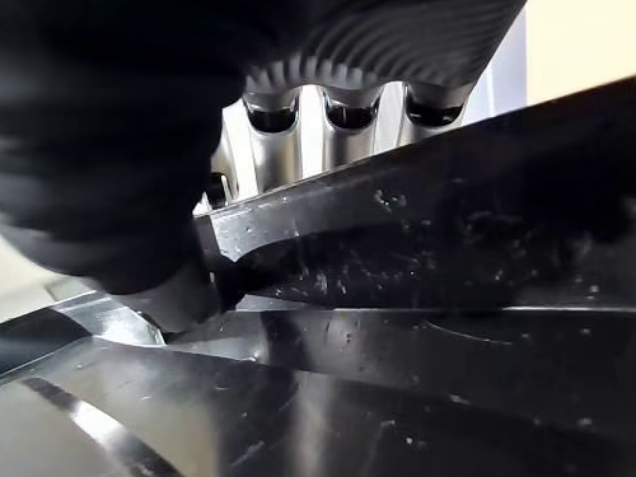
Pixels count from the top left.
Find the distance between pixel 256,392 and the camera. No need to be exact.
Pixel 256,392 has a depth from the camera of 11 cm.
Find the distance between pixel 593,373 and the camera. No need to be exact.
Pixel 593,373 has a depth from the camera of 7 cm.
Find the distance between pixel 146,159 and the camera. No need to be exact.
Pixel 146,159 has a depth from the camera of 7 cm.
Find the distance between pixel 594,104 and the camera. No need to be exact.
Pixel 594,104 has a depth from the camera of 8 cm.
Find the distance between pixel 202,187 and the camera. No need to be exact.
Pixel 202,187 has a depth from the camera of 9 cm.
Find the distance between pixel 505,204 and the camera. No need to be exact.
Pixel 505,204 has a depth from the camera of 9 cm.
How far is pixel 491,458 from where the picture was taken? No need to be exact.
The distance from the camera to pixel 491,458 comes out to 6 cm.
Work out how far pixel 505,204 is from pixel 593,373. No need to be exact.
Going straight from pixel 505,204 to pixel 593,373 covers 4 cm.
